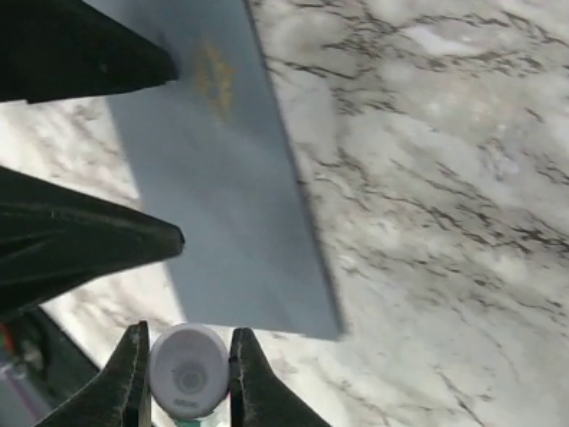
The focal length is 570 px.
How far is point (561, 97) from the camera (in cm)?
14.0
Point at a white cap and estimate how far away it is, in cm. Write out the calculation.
Position in the image: (189, 370)
Endpoints: (188, 323), (188, 419)
Size in the image = 419 - 323 = 96 px
True size ≈ 2.1 cm
Distance from the camera = focal length · true size / size in the image = 570 · 2.1 / 96 = 12.5 cm
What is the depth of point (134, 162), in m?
0.284
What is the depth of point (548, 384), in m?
0.172
